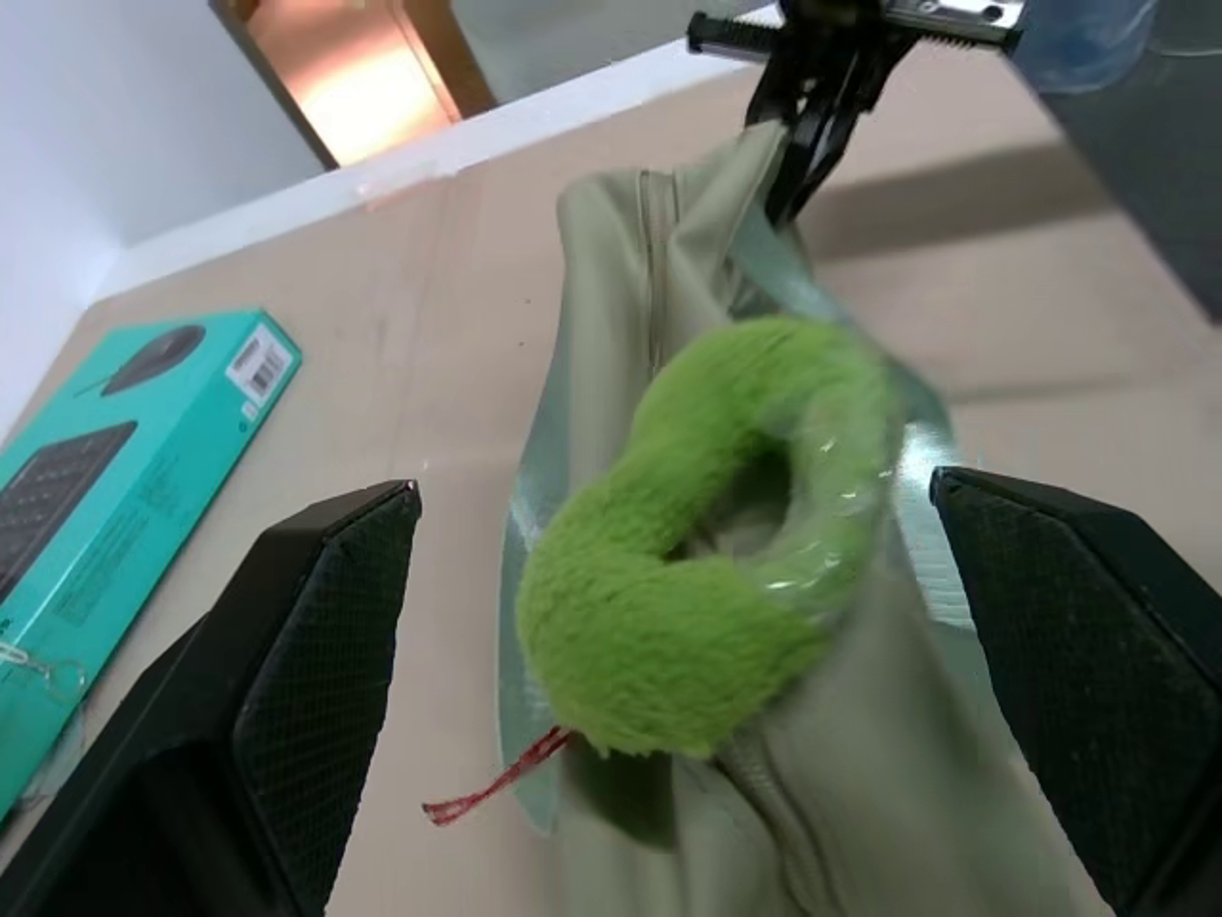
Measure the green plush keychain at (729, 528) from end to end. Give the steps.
Real size ≈ 7.4 cm
Edge pixels: (581, 732), (864, 343)
Size in the image = √((864 − 581)² + (732 − 343)²) = 481 px
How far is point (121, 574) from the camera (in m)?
0.380
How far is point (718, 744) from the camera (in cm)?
10.3
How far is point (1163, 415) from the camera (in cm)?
27.3
